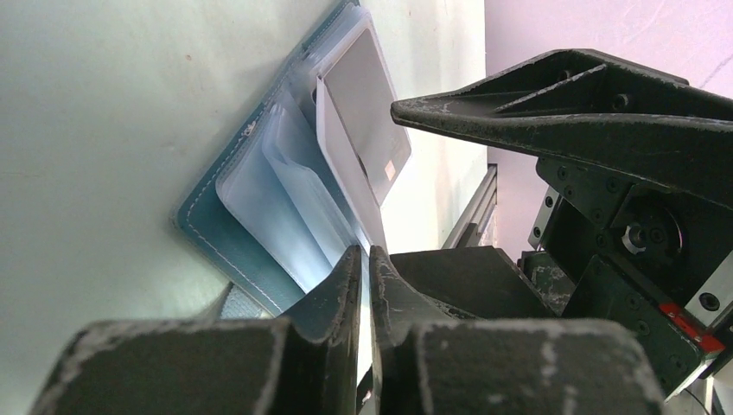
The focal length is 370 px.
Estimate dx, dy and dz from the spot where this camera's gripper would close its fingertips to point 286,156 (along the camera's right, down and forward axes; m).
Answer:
(-0.029, -0.037, -0.009)

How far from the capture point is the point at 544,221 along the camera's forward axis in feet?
0.629

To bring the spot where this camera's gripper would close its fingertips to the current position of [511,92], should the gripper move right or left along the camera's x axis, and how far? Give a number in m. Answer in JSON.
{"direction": "right", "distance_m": 0.062}

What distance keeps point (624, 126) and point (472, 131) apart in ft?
0.148

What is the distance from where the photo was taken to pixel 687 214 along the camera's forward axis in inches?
5.21

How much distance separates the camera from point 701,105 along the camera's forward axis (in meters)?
0.111

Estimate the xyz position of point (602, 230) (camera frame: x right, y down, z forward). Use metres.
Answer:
(0.100, 0.009, 0.157)

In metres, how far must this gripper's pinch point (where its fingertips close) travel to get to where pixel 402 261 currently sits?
0.052

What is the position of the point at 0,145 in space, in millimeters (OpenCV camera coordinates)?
(-80, -14, 80)

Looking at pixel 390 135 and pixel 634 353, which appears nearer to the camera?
pixel 634 353

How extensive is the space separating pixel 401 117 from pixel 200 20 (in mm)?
76

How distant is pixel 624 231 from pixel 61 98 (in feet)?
0.643

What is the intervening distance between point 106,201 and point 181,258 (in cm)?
3.0

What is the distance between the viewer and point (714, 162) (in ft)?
0.318

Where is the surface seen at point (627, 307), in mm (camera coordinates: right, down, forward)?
(102, 39, 144)

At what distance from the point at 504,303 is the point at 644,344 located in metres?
0.055

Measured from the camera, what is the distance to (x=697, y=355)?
12.1cm

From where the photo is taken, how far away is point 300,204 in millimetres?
151

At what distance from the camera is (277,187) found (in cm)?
14.3

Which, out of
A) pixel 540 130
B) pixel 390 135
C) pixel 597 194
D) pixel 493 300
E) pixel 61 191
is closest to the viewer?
pixel 61 191

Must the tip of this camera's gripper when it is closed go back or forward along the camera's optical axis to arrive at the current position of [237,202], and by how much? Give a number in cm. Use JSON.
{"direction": "back", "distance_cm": 2.3}

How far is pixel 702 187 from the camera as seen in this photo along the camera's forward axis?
0.100 meters

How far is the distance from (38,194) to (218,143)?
0.054 m

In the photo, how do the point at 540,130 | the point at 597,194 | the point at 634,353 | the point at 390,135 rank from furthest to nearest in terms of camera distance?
the point at 390,135
the point at 597,194
the point at 540,130
the point at 634,353

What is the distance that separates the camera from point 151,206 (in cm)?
11.0

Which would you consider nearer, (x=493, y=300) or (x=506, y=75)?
(x=506, y=75)

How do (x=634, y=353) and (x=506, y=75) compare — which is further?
(x=506, y=75)
